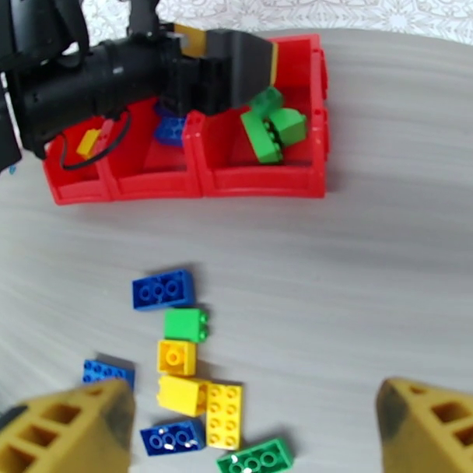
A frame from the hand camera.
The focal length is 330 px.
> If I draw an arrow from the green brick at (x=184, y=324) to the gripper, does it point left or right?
Right.
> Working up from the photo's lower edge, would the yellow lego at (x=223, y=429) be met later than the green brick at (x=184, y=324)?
No.
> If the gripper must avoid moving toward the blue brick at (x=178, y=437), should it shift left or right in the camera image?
Right.
